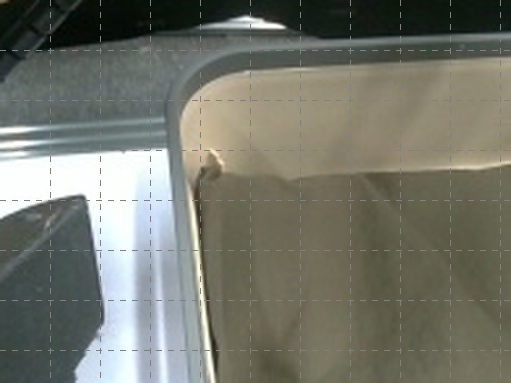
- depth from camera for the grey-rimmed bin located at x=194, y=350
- approximately 0.168 metres
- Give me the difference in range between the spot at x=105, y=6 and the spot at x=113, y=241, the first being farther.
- approximately 0.943 metres
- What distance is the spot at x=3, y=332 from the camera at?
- approximately 0.072 metres
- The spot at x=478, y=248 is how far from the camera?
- approximately 0.267 metres
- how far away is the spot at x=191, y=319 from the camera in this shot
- approximately 0.173 metres
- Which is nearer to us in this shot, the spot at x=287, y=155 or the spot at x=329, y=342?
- the spot at x=329, y=342
